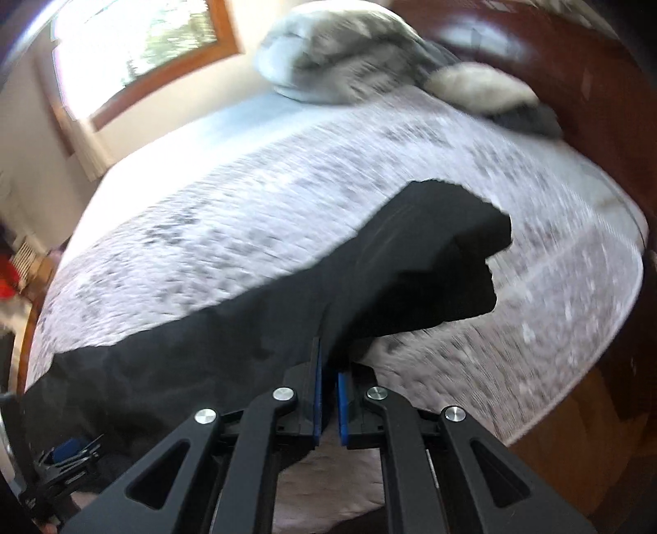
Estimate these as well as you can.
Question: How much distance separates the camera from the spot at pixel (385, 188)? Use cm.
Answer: 37.8

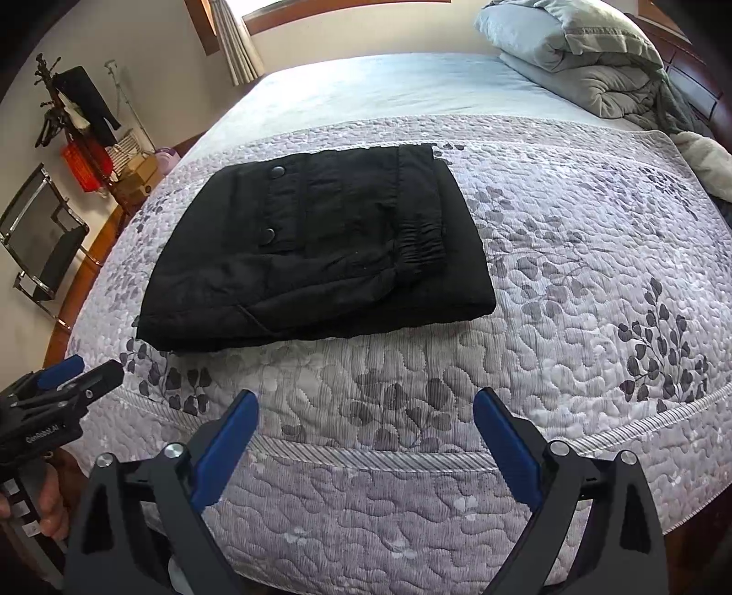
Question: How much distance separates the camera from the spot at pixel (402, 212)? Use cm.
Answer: 21.9

